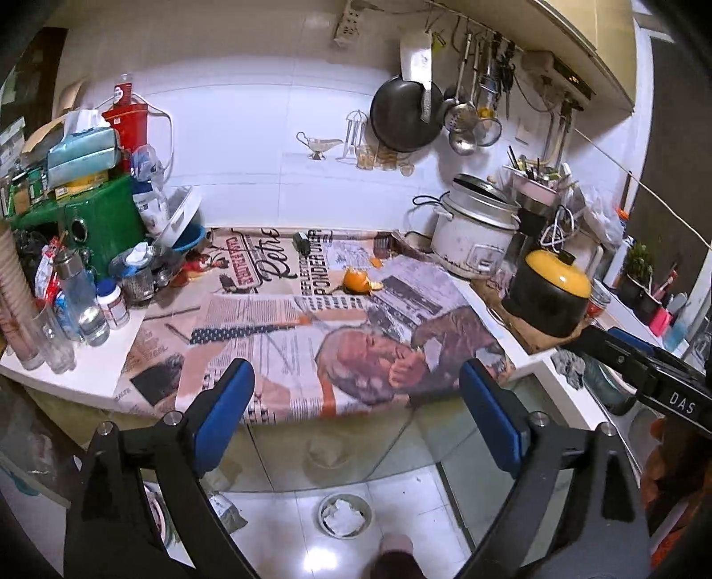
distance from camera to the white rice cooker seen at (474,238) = 27.4 in
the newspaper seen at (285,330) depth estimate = 19.5 in
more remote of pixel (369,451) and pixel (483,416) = pixel (369,451)
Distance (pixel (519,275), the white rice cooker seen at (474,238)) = 6.4 in
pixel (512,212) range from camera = 25.7 in
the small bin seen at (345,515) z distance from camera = 25.9 in
